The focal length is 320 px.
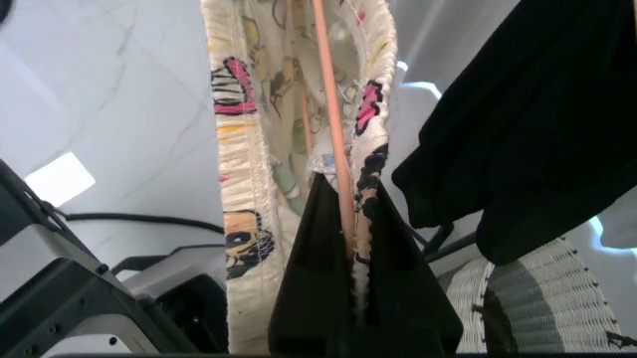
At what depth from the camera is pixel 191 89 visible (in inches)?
50.59

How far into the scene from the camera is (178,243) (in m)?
1.02

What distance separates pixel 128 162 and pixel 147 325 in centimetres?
93.5

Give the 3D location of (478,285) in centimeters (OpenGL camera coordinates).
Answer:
(32.3, -21.2, -64.0)

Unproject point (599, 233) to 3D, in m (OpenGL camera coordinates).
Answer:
(1.070, -0.201, -1.202)

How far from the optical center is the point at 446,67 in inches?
50.10

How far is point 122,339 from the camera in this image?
0.31m

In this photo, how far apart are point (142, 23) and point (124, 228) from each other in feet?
3.01

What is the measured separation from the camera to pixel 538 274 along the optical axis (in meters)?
0.82

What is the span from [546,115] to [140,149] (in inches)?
46.45

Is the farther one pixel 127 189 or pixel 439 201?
pixel 127 189

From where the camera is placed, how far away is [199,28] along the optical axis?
1413 mm

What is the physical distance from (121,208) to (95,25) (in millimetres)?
849

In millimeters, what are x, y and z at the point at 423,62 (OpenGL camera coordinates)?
(438, 482, -1314)

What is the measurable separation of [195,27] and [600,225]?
5.986 ft

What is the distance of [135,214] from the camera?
104.8 centimetres

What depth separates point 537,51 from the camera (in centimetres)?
46.9

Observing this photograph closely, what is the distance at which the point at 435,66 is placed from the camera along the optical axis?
1300mm

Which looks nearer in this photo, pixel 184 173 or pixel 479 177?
pixel 479 177

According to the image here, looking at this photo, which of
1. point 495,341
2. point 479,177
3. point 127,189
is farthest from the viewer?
point 127,189

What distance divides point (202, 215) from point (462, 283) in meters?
0.80

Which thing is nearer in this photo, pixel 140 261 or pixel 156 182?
pixel 140 261

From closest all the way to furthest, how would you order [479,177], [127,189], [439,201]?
[479,177] → [439,201] → [127,189]
